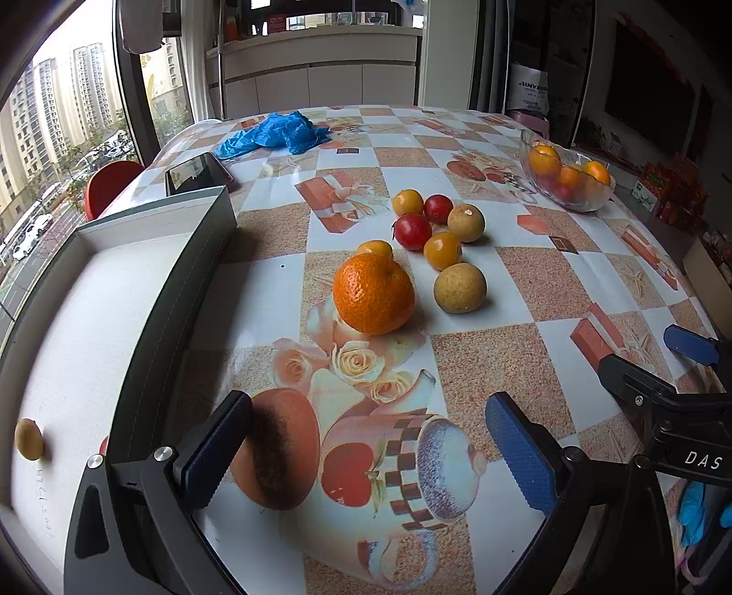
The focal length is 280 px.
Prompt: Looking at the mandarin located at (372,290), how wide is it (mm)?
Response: 34 mm

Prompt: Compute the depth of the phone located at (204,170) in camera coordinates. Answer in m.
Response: 0.260 m

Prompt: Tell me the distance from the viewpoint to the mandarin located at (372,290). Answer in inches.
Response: 4.5 in

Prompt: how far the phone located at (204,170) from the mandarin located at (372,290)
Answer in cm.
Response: 29.1 cm

